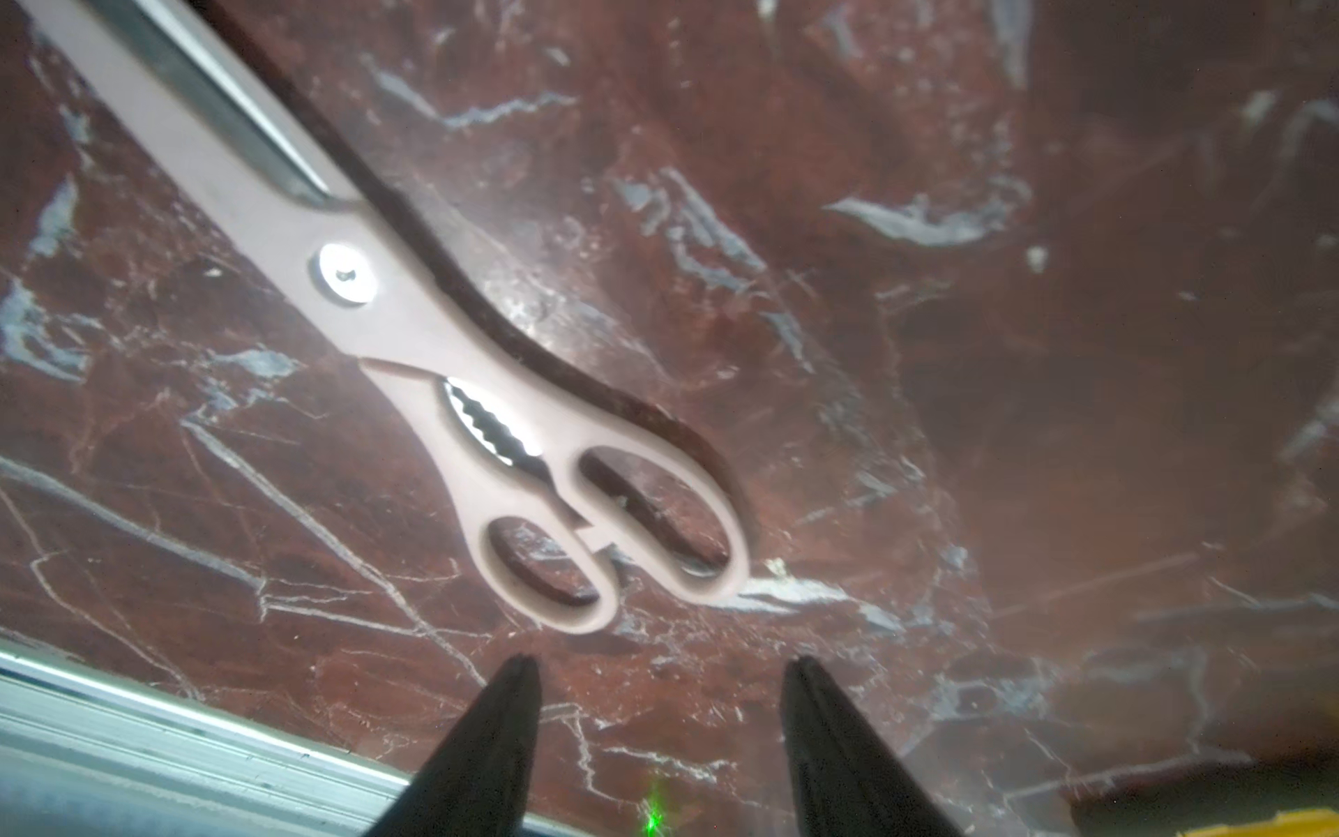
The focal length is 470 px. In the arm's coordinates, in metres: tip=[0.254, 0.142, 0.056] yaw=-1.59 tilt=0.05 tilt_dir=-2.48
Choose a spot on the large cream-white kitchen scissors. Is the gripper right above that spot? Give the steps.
Large cream-white kitchen scissors: at (183, 94)
Where the gripper would land: (655, 509)
Gap right in the image ≈ -0.089 m
Gap up in the image ≈ 0.095 m
Image right, in the arm's axes = (cos(yaw), sin(yaw)) = (cos(-1.59), sin(-1.59)) = (-0.019, -1.000)
Image up, in the arm's axes = (-sin(yaw), cos(yaw)) = (1.000, -0.019)
Move = gap right · image right + gap up · image up = -0.089 · (-0.019, -1.000) + 0.095 · (1.000, -0.019) = (0.097, 0.087) m
Target = tip + move = (0.254, 0.142) + (0.097, 0.087) = (0.351, 0.229) m
Length of the move = √(0.097² + 0.087²) = 0.130 m
Lined up (within 0.02 m)? 0.130 ≥ 0.02, so no
